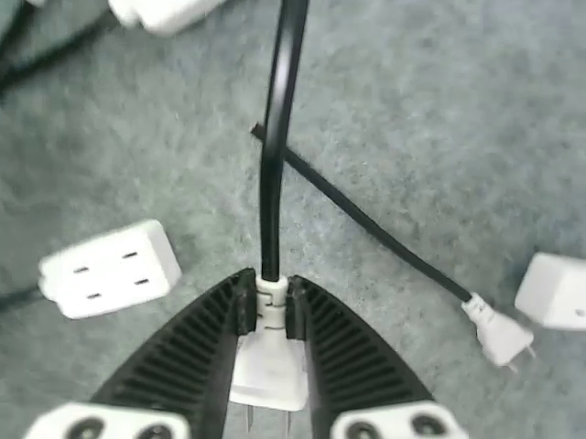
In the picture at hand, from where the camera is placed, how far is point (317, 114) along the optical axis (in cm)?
19.8

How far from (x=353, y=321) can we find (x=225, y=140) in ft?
0.425

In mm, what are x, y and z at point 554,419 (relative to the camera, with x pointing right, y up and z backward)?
(157, -121, -245)

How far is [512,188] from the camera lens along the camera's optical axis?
0.684 feet

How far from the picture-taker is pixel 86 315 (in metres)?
0.193

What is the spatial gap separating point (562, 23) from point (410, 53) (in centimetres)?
7.6

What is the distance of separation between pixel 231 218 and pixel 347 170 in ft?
0.208

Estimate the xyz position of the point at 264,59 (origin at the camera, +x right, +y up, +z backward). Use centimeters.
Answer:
(-1.2, 7.7, -20.5)

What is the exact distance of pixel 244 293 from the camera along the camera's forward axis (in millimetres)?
115

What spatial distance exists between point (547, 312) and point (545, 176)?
0.220 feet

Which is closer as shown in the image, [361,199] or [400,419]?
[400,419]

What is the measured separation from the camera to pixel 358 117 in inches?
7.78

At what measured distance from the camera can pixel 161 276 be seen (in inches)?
7.64

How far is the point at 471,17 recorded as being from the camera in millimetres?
192

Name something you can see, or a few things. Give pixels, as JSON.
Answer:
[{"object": "white two-prong plug", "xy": [267, 367]}]

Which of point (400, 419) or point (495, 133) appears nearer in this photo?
point (400, 419)

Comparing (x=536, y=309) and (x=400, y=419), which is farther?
(x=536, y=309)

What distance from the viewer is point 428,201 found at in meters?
0.206
